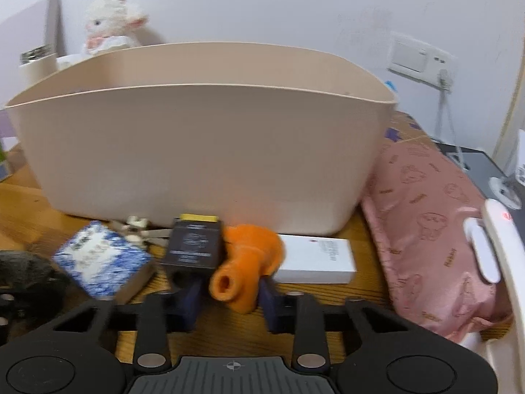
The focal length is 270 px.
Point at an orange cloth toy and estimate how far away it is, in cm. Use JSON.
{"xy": [255, 251], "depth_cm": 15.7}
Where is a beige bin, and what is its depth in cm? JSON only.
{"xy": [266, 135], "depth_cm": 13.5}
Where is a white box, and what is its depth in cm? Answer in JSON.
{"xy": [312, 259], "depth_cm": 17.4}
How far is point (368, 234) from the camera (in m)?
0.212
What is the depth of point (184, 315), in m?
0.093
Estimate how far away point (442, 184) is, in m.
0.166
